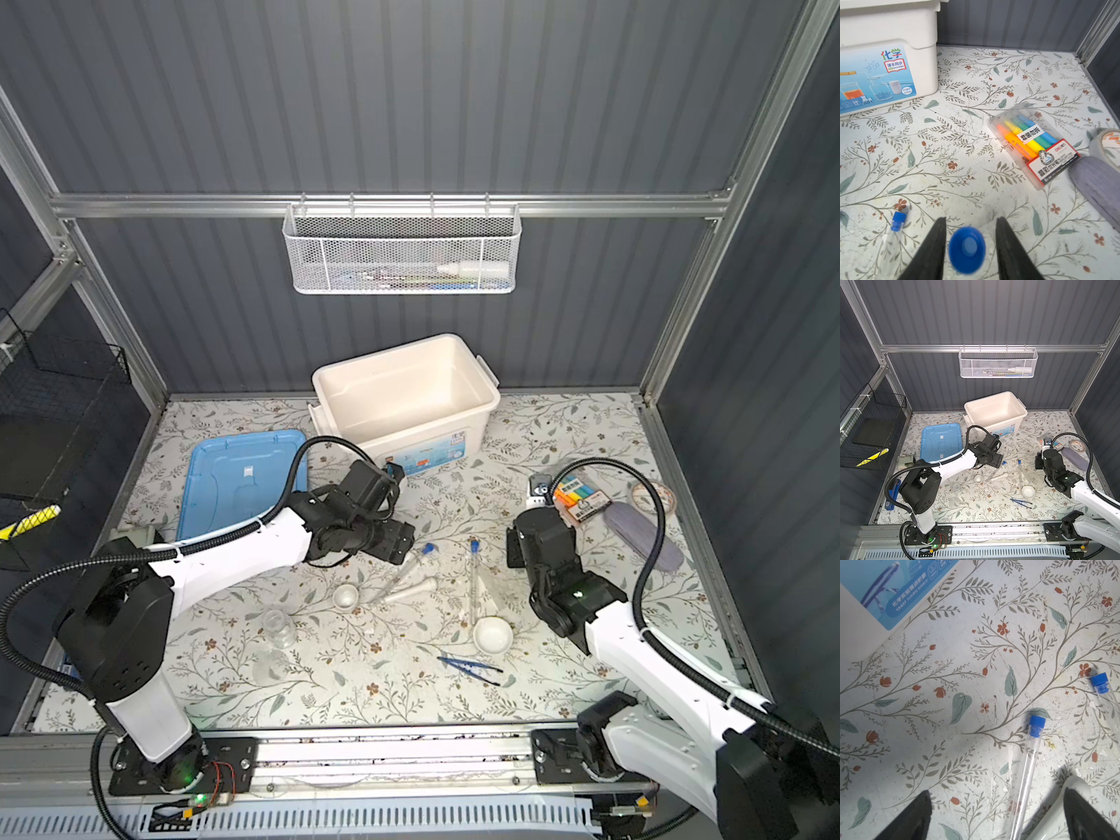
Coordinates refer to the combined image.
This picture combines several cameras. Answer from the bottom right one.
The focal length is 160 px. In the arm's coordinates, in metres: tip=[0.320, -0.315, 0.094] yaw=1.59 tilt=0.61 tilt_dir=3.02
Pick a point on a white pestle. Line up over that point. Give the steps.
White pestle: at (1055, 817)
Spot straight below the gripper: (988, 768)
Error right in the image ≈ 0.064 m
Error up in the image ≈ -0.042 m
Image right, in the arm's axes = (cos(yaw), sin(yaw)) = (cos(1.59), sin(1.59)) = (-0.019, 1.000)
Image up, in the arm's axes = (-sin(yaw), cos(yaw)) = (-1.000, -0.019)
Move = error right × image right + error up × image up = 0.064 × (-0.019, 1.000) + (-0.042) × (-1.000, -0.019) = (0.041, 0.065) m
New position = tip + move = (0.320, -0.315) + (0.041, 0.065) = (0.361, -0.250) m
Length of the move = √(0.041² + 0.065²) = 0.077 m
Already lined up (within 0.02 m)? 0.077 ≥ 0.02, so no
